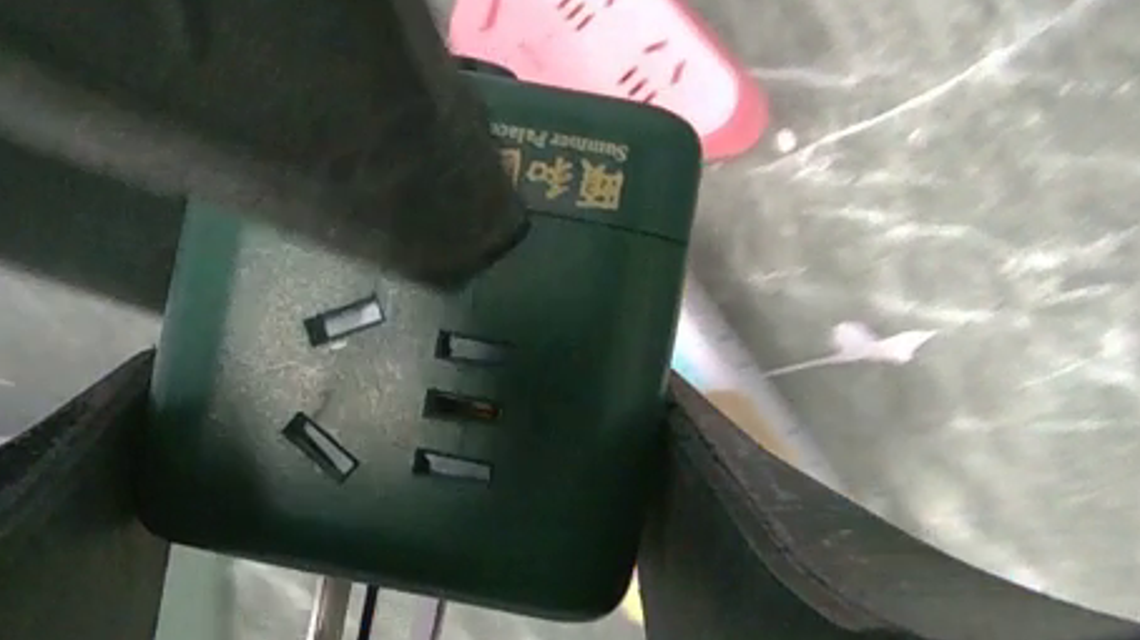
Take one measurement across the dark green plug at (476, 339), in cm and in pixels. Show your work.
Real span ≈ 5.4 cm
Opposite edges: (172, 285), (667, 373)
Span in the image = √((667 − 172)² + (373 − 285)²) = 503 px
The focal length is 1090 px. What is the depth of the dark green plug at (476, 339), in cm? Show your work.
Distance = focal length × real span ÷ span in the image = 1090 × 5.4 ÷ 503 = 11.7 cm
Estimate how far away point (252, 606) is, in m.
0.545
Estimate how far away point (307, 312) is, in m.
0.116
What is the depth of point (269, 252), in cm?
11.7
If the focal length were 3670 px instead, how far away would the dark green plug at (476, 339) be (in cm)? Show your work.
Distance = focal length × real span ÷ span in the image = 3670 × 5.4 ÷ 503 = 39.4 cm
